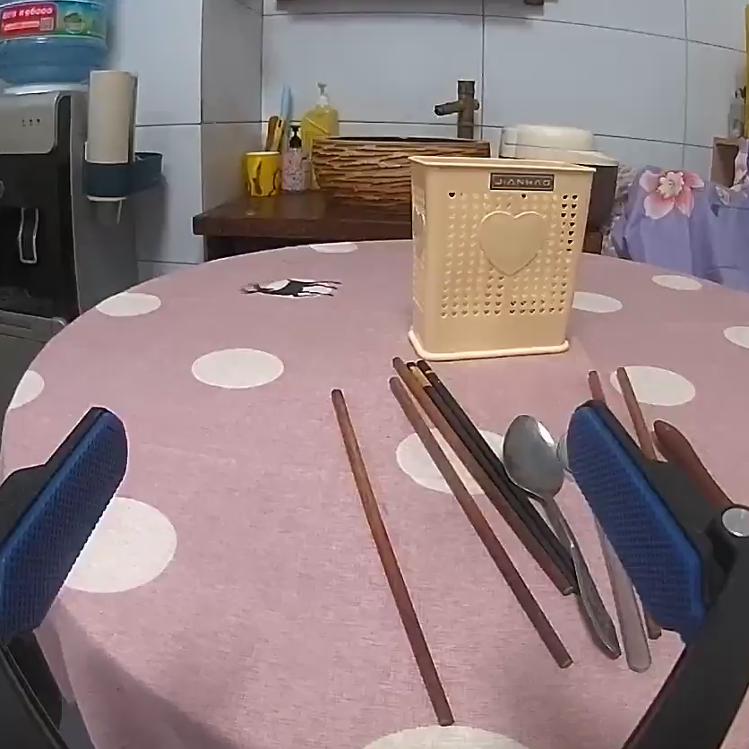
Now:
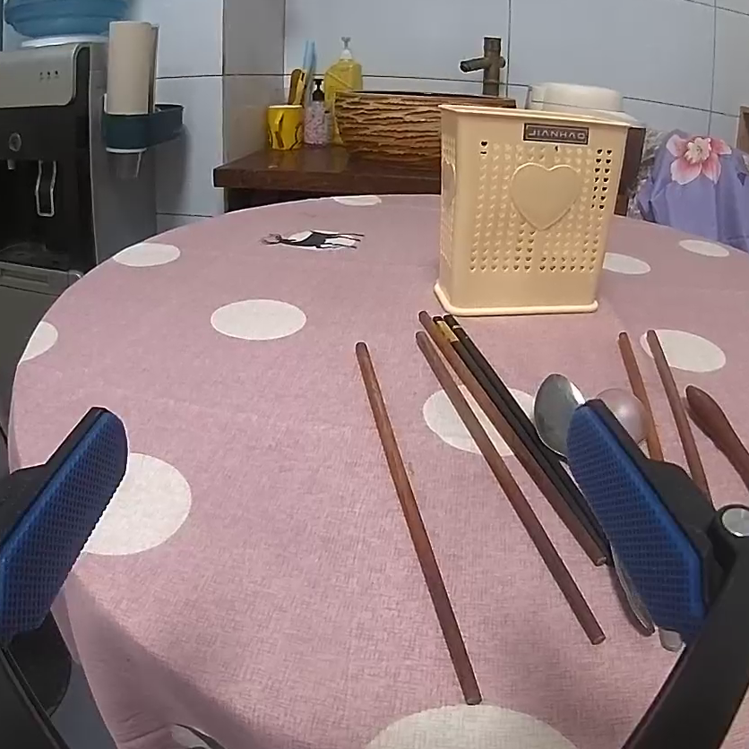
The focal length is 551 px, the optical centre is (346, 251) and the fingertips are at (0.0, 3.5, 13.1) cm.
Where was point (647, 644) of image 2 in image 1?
[613, 667]
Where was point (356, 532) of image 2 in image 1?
[332, 568]
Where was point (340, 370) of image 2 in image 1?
[317, 415]
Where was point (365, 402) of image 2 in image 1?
[341, 446]
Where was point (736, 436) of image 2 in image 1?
[704, 467]
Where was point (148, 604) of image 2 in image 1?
[137, 636]
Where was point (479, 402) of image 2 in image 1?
[451, 444]
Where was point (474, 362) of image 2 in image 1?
[446, 405]
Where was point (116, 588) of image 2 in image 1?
[106, 622]
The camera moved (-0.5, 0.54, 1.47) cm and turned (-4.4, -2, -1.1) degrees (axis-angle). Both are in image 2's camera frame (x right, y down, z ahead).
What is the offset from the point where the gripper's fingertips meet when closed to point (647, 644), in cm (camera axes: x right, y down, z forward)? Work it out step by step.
In image 1: (613, 667)
Lens distortion: too large to triangulate
Estimated depth: about 13.6 cm
Right of the camera: about 10.7 cm
Down from the camera: about 14.0 cm
Offset = (right, down, depth) - fingertips = (10.7, 14.0, 13.6) - (0.0, 3.5, 13.1) = (10.7, 10.5, 0.5) cm
Is that point where the fingertips would close? no
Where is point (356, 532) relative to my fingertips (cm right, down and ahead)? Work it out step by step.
In image 1: (332, 568)
Lens distortion: too large to triangulate
Estimated depth: about 20.6 cm
Right of the camera: about 0.4 cm
Down from the camera: about 11.6 cm
Offset = (right, down, depth) - fingertips = (0.4, 11.6, 20.6) - (0.0, 3.5, 13.1) = (0.4, 8.1, 7.5) cm
Is that point where the fingertips would close? no
